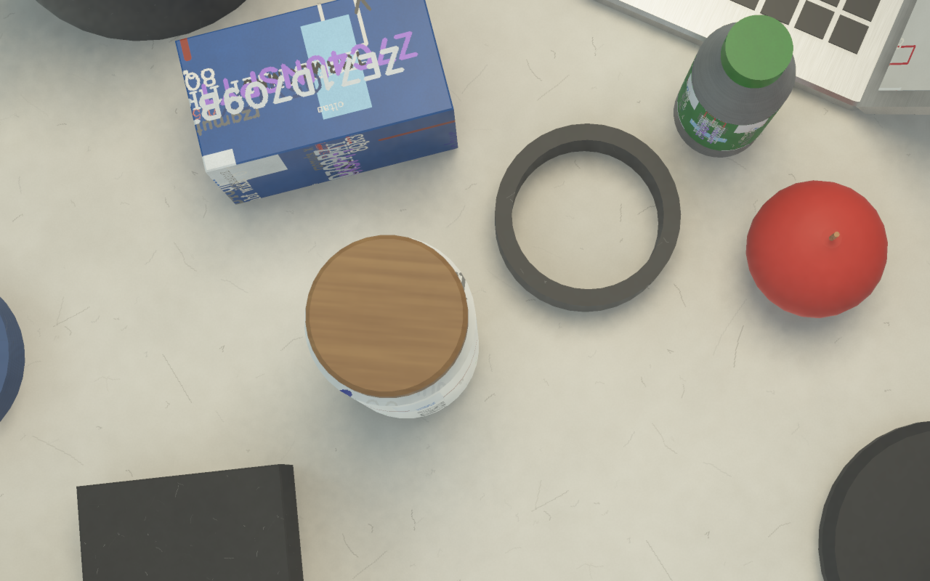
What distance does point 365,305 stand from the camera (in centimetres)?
56.6

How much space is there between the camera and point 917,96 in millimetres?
676

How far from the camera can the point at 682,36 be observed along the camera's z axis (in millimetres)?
721

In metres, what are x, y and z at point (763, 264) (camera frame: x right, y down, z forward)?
(0.143, -0.012, 0.663)

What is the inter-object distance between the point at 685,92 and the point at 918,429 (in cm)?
20.2

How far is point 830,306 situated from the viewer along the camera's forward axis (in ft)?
2.164

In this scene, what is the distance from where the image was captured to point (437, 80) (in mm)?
646

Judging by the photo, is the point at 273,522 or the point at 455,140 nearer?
the point at 273,522

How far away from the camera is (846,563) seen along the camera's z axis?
670 millimetres

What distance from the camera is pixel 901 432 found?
68.1 cm

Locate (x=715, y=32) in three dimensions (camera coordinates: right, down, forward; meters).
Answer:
(0.117, -0.121, 0.644)

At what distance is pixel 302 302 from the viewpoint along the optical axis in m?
0.711

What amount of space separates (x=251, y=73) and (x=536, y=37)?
0.533 ft

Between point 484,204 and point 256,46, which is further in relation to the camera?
point 484,204

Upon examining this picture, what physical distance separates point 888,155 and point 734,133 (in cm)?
10.1

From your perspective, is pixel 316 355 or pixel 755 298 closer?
pixel 316 355

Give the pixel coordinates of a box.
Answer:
(317, 95)

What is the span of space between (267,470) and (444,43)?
24.2 cm
